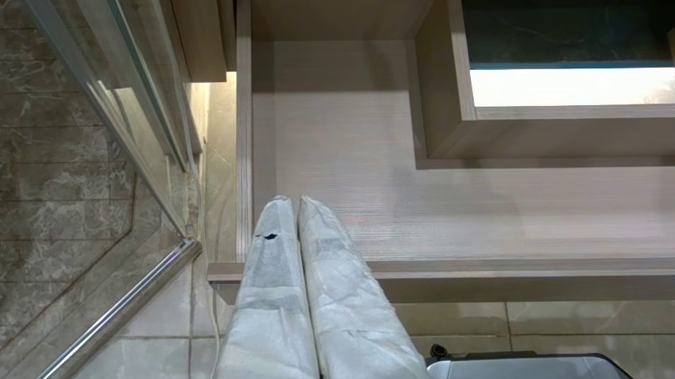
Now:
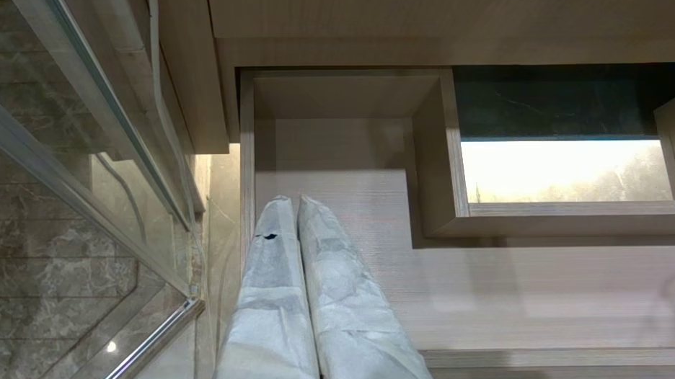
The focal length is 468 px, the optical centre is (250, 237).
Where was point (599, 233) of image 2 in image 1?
[611, 151]
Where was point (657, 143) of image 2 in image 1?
[671, 69]
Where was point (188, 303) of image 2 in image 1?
[184, 244]
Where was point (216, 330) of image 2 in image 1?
[214, 274]
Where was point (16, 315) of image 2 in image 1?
[7, 258]
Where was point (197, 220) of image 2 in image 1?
[194, 160]
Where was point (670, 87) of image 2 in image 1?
out of view
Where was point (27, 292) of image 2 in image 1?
[18, 235]
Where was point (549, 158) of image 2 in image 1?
[557, 83]
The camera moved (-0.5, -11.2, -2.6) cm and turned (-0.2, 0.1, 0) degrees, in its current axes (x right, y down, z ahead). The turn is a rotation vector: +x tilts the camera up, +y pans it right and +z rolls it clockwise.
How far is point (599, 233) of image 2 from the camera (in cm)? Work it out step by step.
Match in image 1: (611, 151)
Lens distortion: small
Corrected for the turn = (611, 151) rotated by (0.2, -0.1, 0) degrees = (610, 149)
Disparity in y = 149 - 233 = -84 px
Pixels from centre = 149 - 237 = -88 px
Depth = (focal length · move down - pixels from centre · move ahead) / disparity = (468 · (-11.2) - (-88) · (-2.6)) / (-84) = (-5241.6 - 228.8) / (-84) = -5470.4 / (-84) = 65.1 cm
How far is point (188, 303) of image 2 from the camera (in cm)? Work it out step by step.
Match in image 1: (184, 244)
Lens distortion: small
Corrected for the turn = (184, 244) rotated by (0.2, -0.1, 0) degrees = (183, 242)
Disparity in y = 242 - 303 = -61 px
Pixels from centre = 242 - 237 = 5 px
Depth = (focal length · move down - pixels from centre · move ahead) / disparity = (468 · (-11.2) - 5 · (-2.6)) / (-61) = (-5241.6 - (-13)) / (-61) = -5228.6 / (-61) = 85.7 cm
